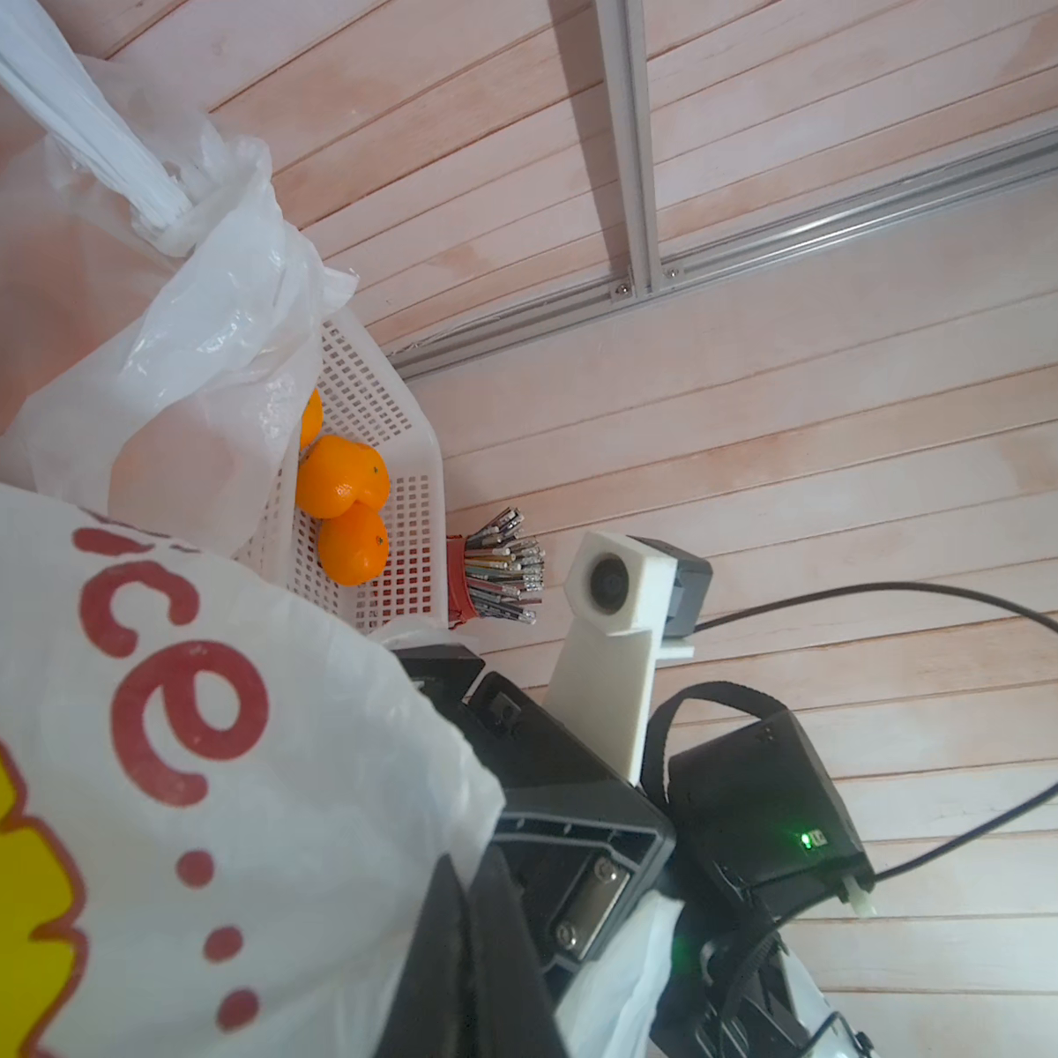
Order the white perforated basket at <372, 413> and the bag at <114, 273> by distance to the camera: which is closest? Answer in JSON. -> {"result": "bag"}
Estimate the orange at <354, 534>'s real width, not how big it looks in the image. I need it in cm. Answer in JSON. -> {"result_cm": 6.8}
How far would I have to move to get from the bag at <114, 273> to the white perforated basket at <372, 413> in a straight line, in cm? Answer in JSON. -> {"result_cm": 34.9}
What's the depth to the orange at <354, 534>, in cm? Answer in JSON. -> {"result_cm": 55.6}
